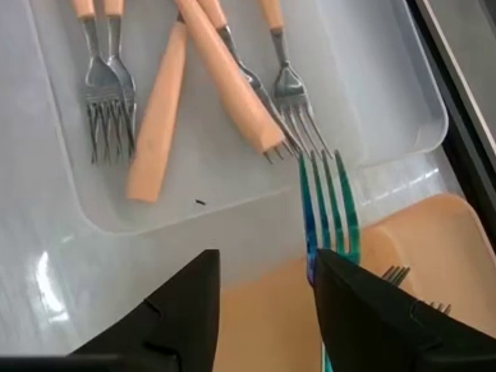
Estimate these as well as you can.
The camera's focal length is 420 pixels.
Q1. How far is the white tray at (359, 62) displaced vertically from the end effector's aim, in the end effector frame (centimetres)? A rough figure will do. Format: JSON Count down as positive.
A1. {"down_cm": -5}

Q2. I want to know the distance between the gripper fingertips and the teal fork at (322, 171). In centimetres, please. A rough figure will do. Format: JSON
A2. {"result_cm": 10}

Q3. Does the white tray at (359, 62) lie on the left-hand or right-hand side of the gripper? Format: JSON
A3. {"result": "right"}

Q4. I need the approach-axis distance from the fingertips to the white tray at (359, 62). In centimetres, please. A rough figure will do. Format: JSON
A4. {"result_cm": 19}

